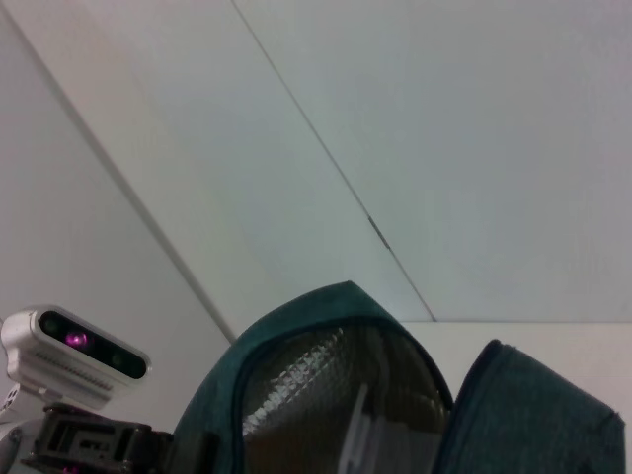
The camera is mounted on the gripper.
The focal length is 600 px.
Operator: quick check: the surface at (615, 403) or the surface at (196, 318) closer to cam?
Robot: The surface at (615, 403)
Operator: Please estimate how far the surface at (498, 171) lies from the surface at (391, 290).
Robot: About 0.262 metres
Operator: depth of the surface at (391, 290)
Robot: About 0.715 metres
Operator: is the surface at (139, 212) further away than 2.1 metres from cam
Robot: No
